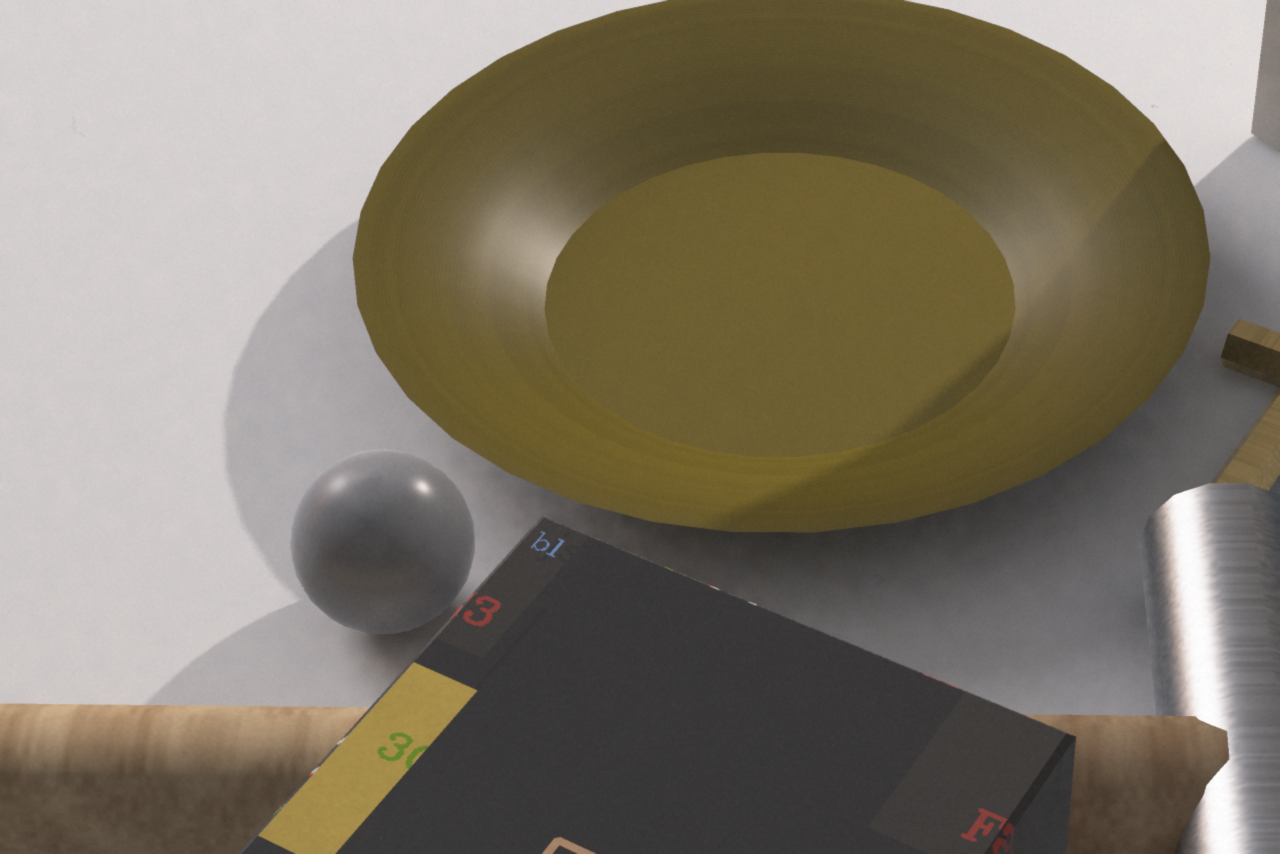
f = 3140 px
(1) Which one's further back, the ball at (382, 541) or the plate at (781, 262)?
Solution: the plate
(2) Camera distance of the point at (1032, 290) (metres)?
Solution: 0.573 m
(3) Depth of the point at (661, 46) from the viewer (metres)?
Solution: 0.616 m
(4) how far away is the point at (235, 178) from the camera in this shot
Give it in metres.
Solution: 0.616 m
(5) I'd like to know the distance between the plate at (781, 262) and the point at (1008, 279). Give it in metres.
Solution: 0.042 m
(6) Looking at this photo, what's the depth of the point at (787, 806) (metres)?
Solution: 0.319 m
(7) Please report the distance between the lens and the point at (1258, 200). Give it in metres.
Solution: 0.599 m
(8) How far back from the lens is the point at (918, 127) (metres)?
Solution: 0.605 m
